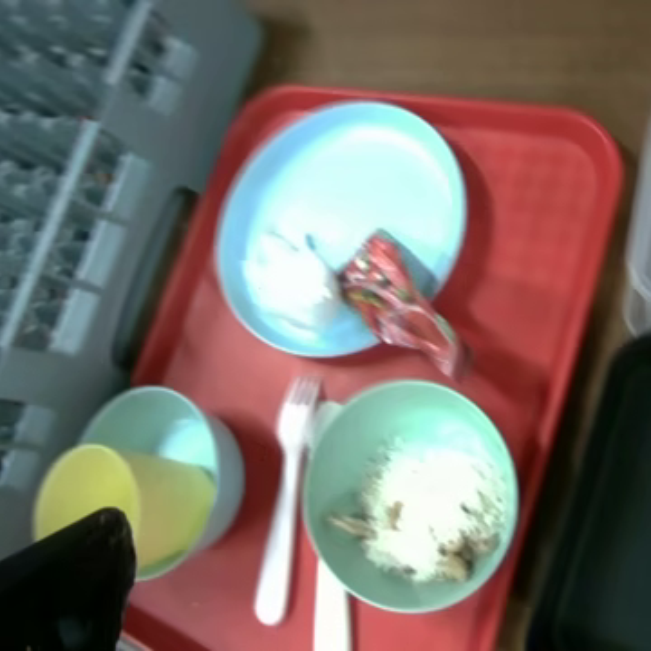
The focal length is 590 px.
Query: Which way and how far, on each of its three axes, should the hand travel to reach the red tray at (534, 150)?
a: 7.7cm right, then 1.5cm up, then 32.5cm forward
b: 7.7cm left, then 1.5cm up, then 32.5cm forward
Result: a
Query: The white utensil handle at (281, 539) is to the right of the end effector, true?
a: Yes
b: No
Result: b
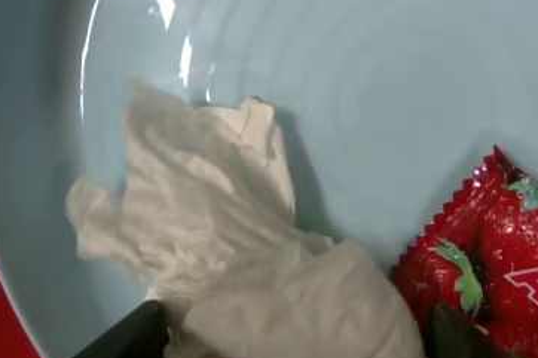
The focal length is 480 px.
Query: Which way and how far, on each of its three axes, should the hand travel to reach the plate at (451, 17)?
a: 3.3cm left, then 5.4cm down, then 3.1cm forward
b: 3.3cm right, then 5.4cm up, then 3.1cm forward
c: 3.3cm right, then 5.4cm down, then 3.1cm forward
d: 3.3cm left, then 5.4cm up, then 3.1cm forward
Result: b
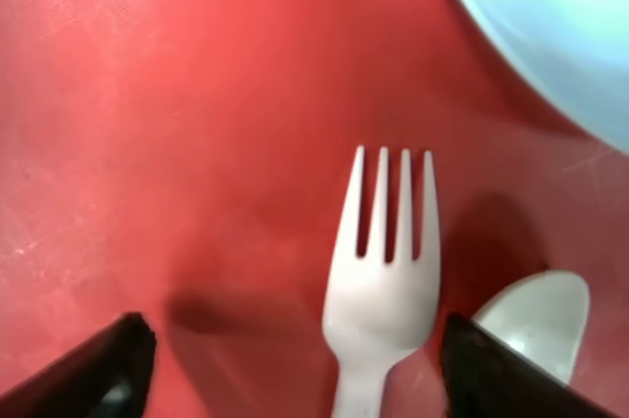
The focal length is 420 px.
Query: Which way and how far, on each of its three axes, should the hand travel to reach the white utensil handle at (358, 396)?
a: 1.7cm right, then 2.7cm down, then 0.5cm forward
b: 1.7cm right, then 2.7cm up, then 0.5cm forward
Result: a
